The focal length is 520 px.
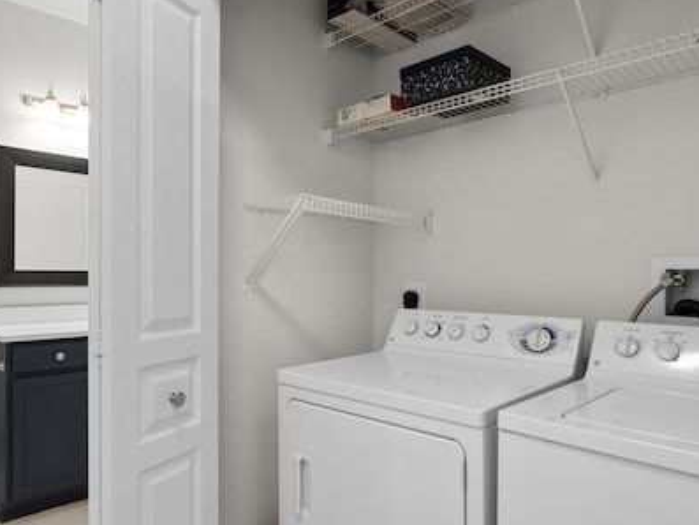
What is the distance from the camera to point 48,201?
10.5 ft

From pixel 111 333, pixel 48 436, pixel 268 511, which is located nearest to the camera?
pixel 111 333

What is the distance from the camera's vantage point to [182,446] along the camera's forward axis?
1460 millimetres

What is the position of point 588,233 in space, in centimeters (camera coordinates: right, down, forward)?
(80, -10, 178)

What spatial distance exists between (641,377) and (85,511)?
112 inches

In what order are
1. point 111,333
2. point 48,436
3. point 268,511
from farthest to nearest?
1. point 48,436
2. point 268,511
3. point 111,333

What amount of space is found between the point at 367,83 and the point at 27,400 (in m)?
2.34

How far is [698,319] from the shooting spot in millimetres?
1551

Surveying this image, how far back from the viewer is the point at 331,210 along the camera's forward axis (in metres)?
1.83

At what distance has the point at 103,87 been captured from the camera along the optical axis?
4.09 ft

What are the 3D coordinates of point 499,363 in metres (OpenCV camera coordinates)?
(0.48, 0.33, 1.70)

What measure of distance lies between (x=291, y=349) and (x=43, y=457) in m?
1.72

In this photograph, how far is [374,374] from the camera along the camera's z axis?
156 centimetres

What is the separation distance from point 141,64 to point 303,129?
0.81 meters

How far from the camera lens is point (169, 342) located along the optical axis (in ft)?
4.63

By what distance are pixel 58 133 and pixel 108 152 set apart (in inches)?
95.9

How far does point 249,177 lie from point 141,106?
0.56 metres

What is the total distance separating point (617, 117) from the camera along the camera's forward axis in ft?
5.64

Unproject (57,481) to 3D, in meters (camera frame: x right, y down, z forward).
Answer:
(-1.60, 1.20, 2.74)

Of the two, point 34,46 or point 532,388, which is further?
point 34,46

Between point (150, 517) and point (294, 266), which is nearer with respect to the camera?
point (150, 517)

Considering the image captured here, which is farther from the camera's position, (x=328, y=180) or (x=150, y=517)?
(x=328, y=180)

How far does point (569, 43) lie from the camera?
1823 millimetres
